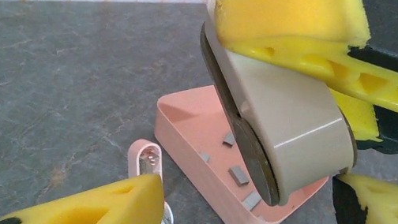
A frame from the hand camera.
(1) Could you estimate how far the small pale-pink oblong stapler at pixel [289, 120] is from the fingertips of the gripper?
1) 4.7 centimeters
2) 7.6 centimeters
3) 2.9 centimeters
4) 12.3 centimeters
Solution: 3
